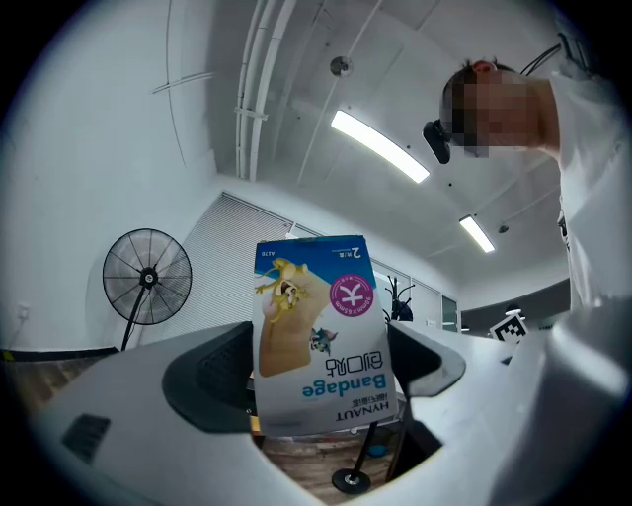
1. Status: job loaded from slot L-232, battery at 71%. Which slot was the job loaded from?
L-232
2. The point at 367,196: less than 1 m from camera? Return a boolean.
False
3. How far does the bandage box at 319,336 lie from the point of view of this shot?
Approx. 0.10 m
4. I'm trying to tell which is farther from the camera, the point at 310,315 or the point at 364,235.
The point at 364,235
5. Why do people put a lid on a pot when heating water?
A lid keeps the heat in, so the water boils sooner.
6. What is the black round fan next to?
A white wall
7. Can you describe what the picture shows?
A fisheye view of a white room shows an upside-down bandage box held between dark gripper jaws, with a fan by the wall and a person in white leaning in at the right.
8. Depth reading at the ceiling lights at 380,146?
Approx. 1.31 m
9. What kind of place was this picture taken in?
An indoor room, like an office
